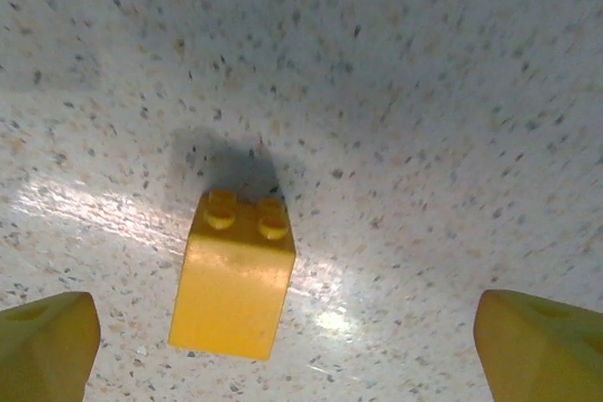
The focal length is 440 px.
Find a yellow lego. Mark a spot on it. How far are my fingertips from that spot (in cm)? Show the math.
Where the fingertips would meet: pixel (286, 314), depth ≈ 9.3 cm
Yellow lego: pixel (239, 256), depth ≈ 12.5 cm
Forward = object depth - fingertip depth = 12.5 - 9.3 = 3.2 cm
Right of the fingertips ≈ -1.3 cm
Down from the fingertips ≈ -0.5 cm
Straight-line distance = √(forward² + right² + down²) = √(3.2² + (-1.3)² + (-0.5)²) = 3.5 cm
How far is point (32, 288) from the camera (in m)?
0.159
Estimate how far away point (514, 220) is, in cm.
16.3
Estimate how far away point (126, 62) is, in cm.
14.1
